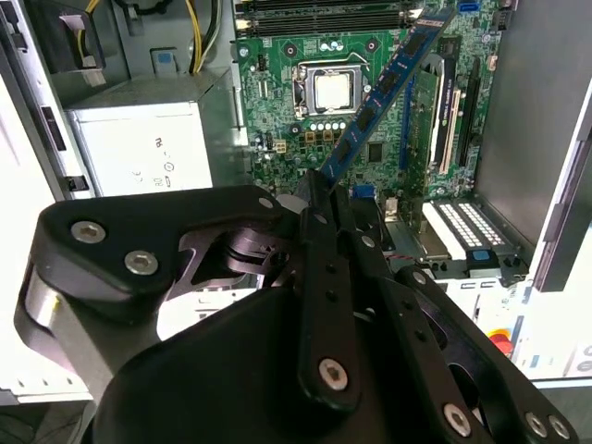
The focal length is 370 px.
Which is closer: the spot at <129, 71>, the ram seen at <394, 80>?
ram seen at <394, 80>
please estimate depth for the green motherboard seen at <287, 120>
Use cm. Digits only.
36.9
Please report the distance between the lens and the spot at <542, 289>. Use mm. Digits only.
278
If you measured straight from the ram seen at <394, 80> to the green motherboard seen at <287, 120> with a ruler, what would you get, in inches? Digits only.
8.6
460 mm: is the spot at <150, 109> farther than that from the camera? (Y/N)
N
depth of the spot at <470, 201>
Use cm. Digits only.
40.9
